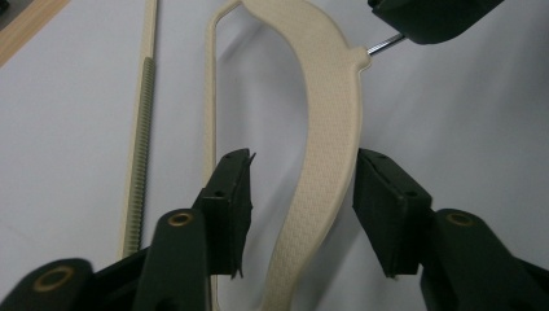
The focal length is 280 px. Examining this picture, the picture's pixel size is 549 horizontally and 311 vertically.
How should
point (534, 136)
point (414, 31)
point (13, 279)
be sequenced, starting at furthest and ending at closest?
point (13, 279) > point (534, 136) > point (414, 31)

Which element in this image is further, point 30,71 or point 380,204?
point 30,71

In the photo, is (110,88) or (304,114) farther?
(110,88)

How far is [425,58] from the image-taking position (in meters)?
0.144

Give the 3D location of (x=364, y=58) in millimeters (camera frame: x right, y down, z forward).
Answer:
(30, -32, 92)

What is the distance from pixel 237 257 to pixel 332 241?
0.055 m

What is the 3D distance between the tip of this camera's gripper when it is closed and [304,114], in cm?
4.3

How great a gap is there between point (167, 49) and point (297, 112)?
10.4 centimetres

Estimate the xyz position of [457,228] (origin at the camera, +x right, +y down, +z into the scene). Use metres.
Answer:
(0.042, 0.017, 0.064)

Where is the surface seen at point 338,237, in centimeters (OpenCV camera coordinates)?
(2.7, 3.5, 11.9)

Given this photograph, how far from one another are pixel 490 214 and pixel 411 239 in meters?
0.064

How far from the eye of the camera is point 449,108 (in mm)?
131

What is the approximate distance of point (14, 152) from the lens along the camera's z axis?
0.180 m

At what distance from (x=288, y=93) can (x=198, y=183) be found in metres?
0.067

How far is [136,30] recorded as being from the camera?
201mm

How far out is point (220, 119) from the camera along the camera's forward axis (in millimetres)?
156

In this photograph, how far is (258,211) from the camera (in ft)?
0.429

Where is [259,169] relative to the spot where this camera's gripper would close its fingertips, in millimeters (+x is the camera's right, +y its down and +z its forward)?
(-17, -1, 26)

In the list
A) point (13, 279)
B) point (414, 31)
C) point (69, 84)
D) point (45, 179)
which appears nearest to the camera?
point (414, 31)

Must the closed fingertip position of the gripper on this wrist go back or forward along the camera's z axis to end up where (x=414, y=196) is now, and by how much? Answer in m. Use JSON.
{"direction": "back", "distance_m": 0.043}

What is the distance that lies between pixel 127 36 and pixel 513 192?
0.795 feet

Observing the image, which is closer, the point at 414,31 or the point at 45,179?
the point at 414,31

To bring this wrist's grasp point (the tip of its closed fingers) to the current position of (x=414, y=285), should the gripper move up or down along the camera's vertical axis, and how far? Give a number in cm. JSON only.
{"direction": "down", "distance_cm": 3.8}

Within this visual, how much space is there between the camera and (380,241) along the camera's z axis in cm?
8.0

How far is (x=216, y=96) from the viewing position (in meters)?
0.163

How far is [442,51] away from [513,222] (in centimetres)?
8.7

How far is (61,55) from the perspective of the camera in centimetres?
20.9
